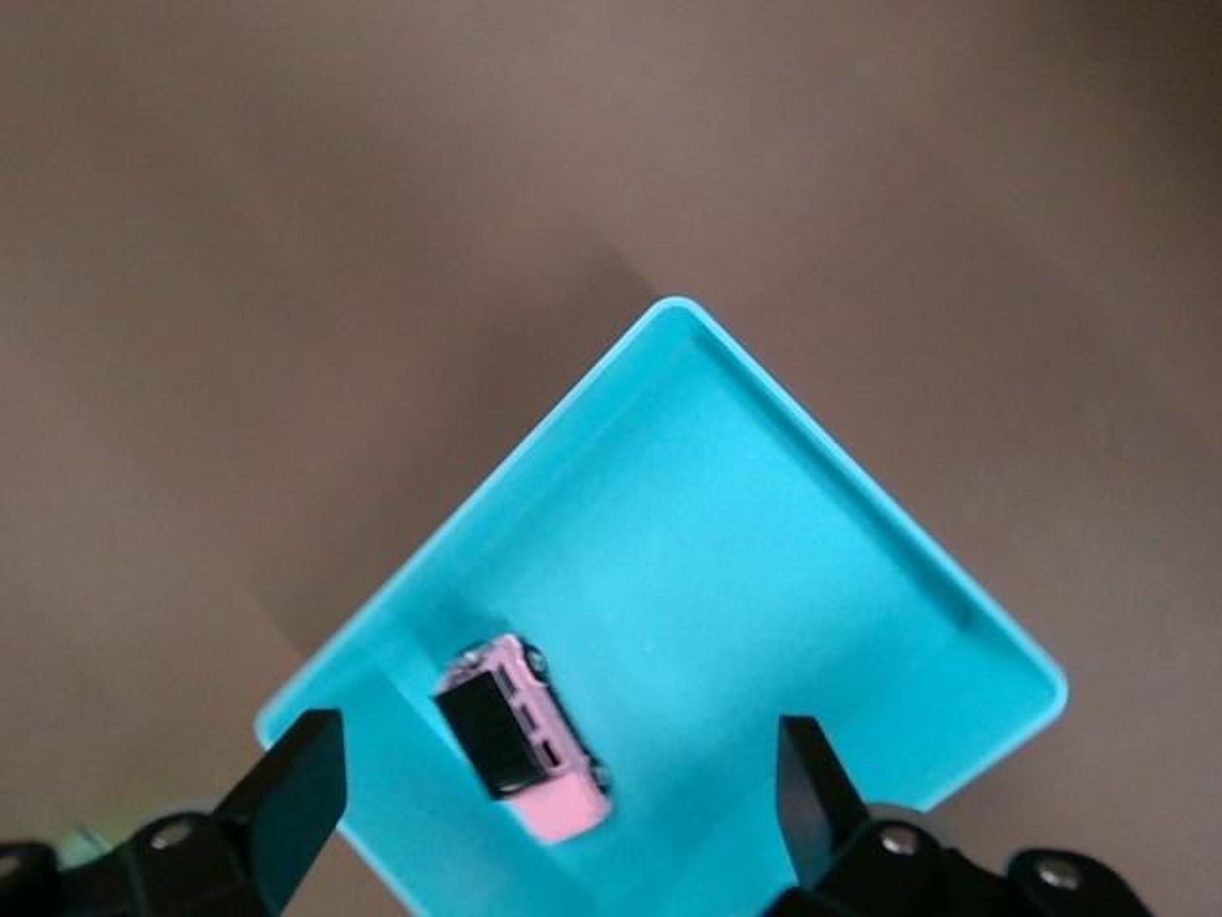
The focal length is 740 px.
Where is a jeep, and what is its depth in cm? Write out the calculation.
Position in the image: (522, 744)
Edges: (472, 648), (575, 833)
Span in the image = √((575 − 472)² + (833 − 648)²) = 212 px
Actual span ≈ 12.6 cm
Distance from the camera = focal length × actual span / span in the image = 740 × 12.6 / 212 = 44.0 cm
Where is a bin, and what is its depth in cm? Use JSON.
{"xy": [871, 535], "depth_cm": 39.7}
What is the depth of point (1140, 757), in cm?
38.8
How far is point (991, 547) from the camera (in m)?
0.390
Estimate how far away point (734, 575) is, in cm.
41.4
